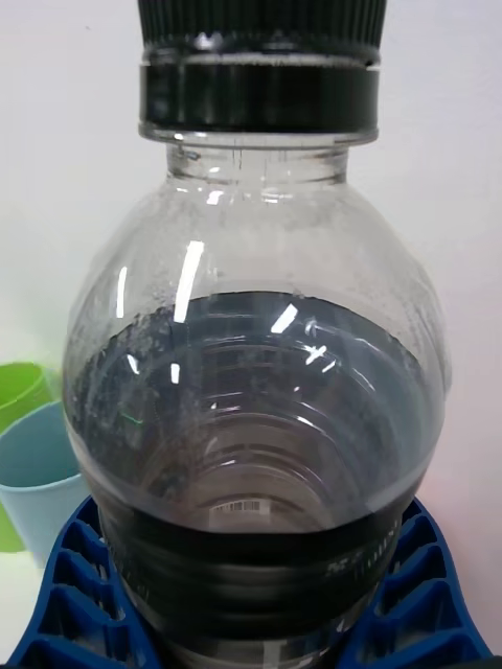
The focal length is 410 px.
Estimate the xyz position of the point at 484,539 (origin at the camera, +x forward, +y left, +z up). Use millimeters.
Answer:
(341, -200, -170)

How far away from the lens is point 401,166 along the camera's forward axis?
27.6 centimetres

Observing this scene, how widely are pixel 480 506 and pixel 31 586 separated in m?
0.530

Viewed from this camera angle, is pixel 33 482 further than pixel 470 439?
Yes

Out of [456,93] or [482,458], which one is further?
[482,458]

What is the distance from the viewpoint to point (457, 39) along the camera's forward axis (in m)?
0.243

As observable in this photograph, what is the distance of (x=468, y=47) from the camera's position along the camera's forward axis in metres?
0.243

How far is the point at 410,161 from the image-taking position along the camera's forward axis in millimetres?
273

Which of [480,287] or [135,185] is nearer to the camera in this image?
[480,287]

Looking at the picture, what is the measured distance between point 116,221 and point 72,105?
11.0 centimetres

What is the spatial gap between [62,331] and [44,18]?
0.350m

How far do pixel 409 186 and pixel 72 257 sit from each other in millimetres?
371

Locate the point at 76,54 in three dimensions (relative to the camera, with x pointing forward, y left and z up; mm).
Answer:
(353, 148, 246)

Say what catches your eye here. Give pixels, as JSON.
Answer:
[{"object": "PET bottle", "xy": [255, 417]}]

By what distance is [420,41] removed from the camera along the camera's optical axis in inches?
9.86

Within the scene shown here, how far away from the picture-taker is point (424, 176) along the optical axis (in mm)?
272

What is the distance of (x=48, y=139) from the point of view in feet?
1.369

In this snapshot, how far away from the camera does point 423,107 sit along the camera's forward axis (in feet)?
0.856
